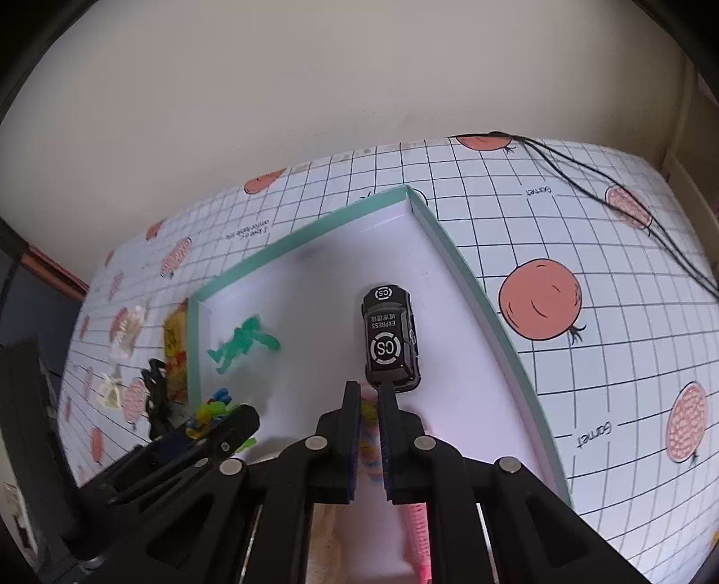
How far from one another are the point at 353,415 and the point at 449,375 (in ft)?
0.307

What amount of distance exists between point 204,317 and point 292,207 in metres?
0.152

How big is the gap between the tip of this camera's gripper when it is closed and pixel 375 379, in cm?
2.7

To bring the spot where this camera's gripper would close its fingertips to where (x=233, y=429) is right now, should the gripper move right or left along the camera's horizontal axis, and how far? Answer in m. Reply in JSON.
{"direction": "left", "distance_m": 0.074}

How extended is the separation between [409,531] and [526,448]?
0.291 ft

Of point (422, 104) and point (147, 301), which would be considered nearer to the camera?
point (422, 104)

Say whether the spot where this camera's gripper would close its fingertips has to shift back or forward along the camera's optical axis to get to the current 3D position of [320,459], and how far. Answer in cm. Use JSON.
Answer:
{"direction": "back", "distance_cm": 5.6}

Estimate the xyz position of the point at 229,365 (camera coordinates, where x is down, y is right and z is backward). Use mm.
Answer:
(43, -118, -220)

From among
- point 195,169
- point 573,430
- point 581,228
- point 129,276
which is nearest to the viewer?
point 573,430

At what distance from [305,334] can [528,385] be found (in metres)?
0.158

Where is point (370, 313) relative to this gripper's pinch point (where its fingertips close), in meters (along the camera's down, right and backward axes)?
(-0.039, 0.003, -0.043)

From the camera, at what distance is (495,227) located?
0.662 feet

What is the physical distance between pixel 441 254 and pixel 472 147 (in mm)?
161

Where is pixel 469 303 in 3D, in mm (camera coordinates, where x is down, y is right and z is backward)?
(-9, 72, -179)

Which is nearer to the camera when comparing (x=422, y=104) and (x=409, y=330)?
(x=409, y=330)

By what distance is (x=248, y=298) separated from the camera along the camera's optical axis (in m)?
0.243

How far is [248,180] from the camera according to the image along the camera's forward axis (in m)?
0.348

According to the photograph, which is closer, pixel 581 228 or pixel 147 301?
pixel 581 228

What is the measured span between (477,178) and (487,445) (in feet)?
0.757

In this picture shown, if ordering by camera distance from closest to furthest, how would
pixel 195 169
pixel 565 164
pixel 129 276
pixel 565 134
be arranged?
1. pixel 565 164
2. pixel 565 134
3. pixel 195 169
4. pixel 129 276

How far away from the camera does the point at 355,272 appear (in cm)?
21.8

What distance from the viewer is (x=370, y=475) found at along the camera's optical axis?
155mm

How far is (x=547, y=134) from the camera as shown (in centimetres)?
25.7

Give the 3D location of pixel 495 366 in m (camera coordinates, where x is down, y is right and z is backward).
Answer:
(0.032, 0.084, -0.160)

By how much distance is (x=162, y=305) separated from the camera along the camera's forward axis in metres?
0.300

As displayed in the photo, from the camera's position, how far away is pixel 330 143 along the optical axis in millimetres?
333

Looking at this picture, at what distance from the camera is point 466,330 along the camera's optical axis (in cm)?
17.5
